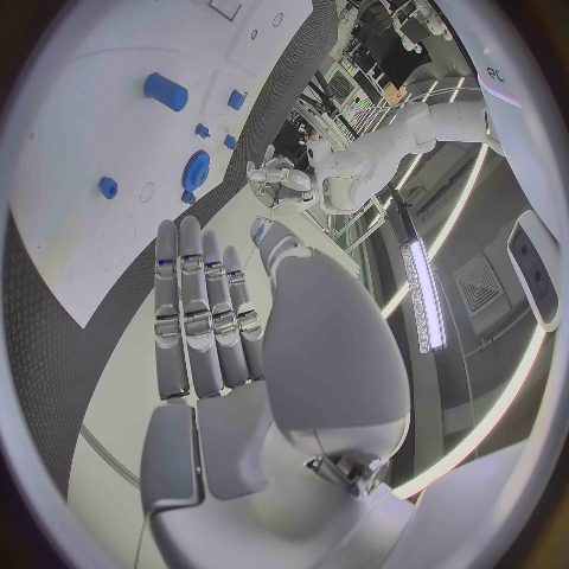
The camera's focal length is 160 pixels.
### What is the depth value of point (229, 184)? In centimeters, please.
47.5 cm

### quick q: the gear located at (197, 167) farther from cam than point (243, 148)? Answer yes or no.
no

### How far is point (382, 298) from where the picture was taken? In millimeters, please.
2241 mm

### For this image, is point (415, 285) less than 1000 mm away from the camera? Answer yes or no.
yes

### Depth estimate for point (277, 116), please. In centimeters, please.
44.5 cm

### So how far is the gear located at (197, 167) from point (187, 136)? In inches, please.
2.1 in

